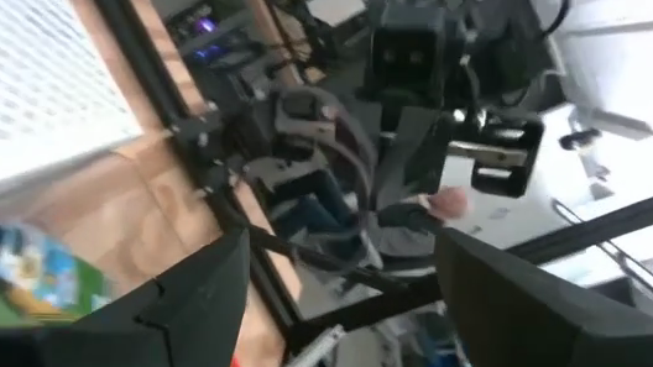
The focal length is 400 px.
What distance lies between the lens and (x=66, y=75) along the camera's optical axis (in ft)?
0.89

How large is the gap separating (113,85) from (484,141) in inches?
11.35

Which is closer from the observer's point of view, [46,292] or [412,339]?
[46,292]

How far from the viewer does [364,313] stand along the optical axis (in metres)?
0.69

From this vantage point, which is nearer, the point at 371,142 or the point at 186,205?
the point at 371,142

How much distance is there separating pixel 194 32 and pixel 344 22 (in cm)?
97.2

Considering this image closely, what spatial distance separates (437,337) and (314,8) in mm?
3606

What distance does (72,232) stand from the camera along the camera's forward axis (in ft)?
1.28

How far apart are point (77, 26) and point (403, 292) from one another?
573 millimetres

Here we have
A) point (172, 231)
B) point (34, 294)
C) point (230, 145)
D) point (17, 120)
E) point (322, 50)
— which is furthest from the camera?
point (322, 50)

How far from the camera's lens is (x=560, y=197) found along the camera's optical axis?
430.3cm

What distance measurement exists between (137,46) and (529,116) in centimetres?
59.9

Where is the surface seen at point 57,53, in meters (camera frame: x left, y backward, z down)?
(0.191, -0.272, -0.092)

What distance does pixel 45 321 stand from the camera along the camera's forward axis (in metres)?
0.28

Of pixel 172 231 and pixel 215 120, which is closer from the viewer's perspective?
pixel 172 231

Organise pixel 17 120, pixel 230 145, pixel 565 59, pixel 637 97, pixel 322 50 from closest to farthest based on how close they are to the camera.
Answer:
pixel 17 120, pixel 230 145, pixel 322 50, pixel 637 97, pixel 565 59

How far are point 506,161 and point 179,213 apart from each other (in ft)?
1.52

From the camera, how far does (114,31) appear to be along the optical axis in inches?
23.55

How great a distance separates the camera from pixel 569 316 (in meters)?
0.06

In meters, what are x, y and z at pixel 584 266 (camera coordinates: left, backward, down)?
(-2.458, -3.902, 0.789)

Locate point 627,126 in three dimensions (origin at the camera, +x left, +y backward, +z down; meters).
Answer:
(-2.712, -3.665, -0.514)

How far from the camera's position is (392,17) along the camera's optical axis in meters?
0.26

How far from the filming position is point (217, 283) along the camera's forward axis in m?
0.08
